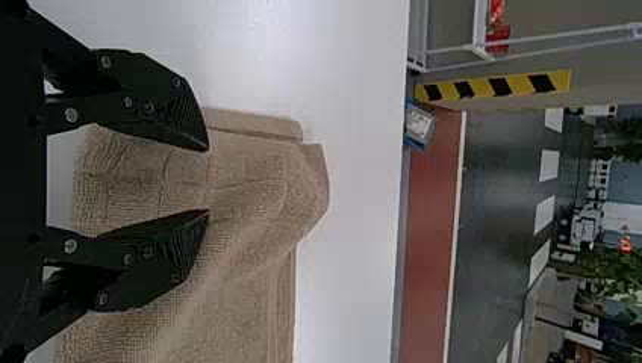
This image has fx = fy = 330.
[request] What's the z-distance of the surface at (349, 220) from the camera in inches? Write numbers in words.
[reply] fourteen inches
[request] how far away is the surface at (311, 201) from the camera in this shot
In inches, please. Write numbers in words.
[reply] ten inches
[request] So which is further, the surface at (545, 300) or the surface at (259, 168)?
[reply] the surface at (545, 300)
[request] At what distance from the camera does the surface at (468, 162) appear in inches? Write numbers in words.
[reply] one hundred sixteen inches
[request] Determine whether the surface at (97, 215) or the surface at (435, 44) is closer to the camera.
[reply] the surface at (97, 215)
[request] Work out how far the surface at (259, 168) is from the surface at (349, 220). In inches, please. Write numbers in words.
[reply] six inches
